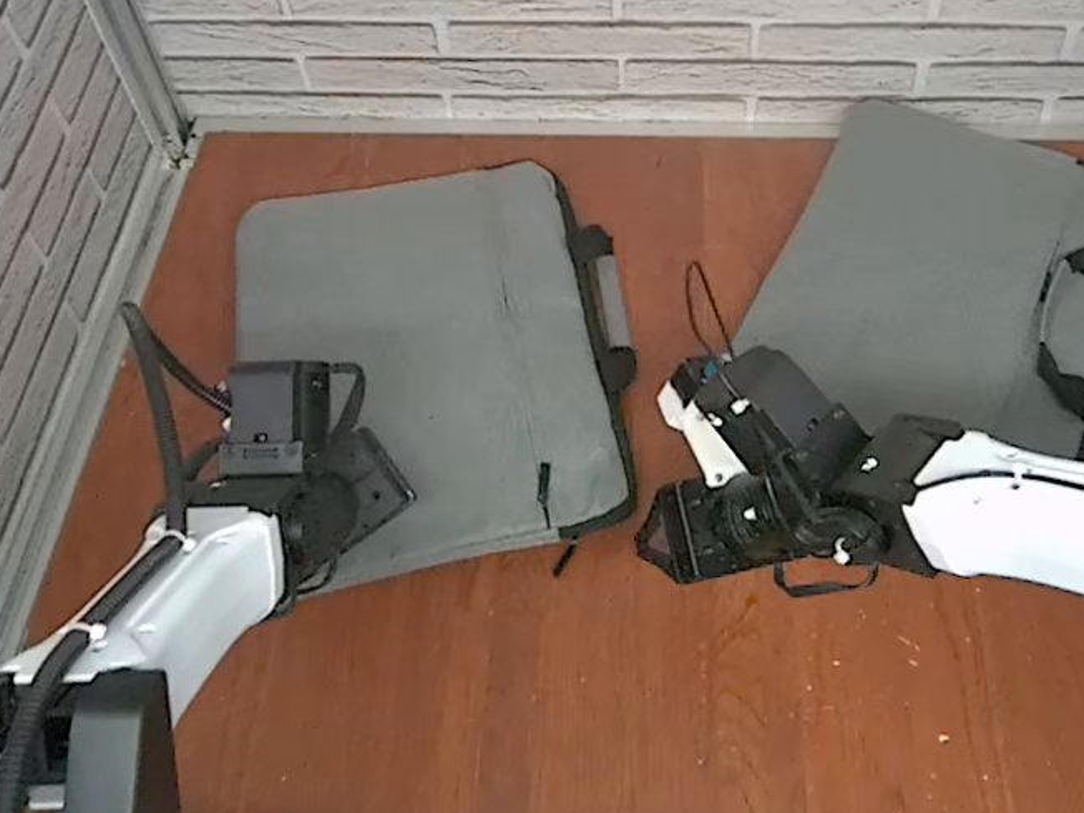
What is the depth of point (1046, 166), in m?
1.178
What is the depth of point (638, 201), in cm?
117.7
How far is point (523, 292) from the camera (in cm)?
106.2
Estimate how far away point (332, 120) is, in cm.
126.5
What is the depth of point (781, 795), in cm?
83.2
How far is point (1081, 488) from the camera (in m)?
0.571
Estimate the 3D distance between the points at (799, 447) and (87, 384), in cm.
73.1
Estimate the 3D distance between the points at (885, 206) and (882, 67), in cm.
17.3
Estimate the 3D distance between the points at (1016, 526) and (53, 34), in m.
0.911
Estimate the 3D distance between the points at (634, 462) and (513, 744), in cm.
23.2
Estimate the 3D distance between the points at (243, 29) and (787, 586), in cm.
77.8
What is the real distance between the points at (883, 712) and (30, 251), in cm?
78.7
